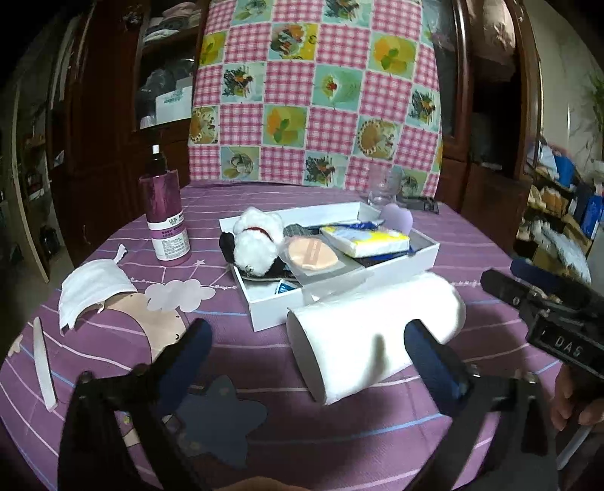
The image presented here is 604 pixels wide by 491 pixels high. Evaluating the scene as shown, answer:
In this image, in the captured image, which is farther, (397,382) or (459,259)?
(459,259)

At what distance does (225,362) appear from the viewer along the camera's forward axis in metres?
0.172

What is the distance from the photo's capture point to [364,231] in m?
0.266

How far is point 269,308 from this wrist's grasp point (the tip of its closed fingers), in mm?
74

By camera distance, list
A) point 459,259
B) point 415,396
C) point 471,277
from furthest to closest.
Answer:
point 459,259, point 471,277, point 415,396

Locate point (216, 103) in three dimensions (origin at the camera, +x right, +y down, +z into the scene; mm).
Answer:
(-250, -414, 505)

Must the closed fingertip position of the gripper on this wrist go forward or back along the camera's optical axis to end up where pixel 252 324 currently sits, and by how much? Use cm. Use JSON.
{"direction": "forward", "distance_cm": 6.9}

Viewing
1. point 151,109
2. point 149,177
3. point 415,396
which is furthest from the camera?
point 151,109

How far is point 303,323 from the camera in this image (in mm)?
141

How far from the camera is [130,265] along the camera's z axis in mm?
281

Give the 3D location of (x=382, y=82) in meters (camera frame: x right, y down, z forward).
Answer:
(0.186, -0.423, 0.435)

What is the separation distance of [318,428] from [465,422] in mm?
123

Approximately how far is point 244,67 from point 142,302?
0.590 meters

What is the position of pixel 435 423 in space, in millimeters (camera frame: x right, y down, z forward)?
(98, 131, 121)

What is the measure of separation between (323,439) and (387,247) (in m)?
0.208

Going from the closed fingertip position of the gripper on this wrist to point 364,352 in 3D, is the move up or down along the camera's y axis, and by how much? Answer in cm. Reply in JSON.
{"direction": "down", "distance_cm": 2.6}

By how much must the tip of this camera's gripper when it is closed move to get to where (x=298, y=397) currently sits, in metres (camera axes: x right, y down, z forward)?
(-0.006, 0.074, 0.020)

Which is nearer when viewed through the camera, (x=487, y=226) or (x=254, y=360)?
(x=254, y=360)

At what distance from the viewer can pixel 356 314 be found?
5.83 inches

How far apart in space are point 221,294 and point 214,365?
0.096m

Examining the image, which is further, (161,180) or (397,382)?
(161,180)

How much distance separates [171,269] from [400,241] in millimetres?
305

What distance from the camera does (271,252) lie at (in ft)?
0.762

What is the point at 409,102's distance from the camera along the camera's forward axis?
45.9cm

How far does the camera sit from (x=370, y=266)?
232mm

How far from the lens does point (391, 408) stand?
0.139m

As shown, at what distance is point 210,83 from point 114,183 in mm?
562
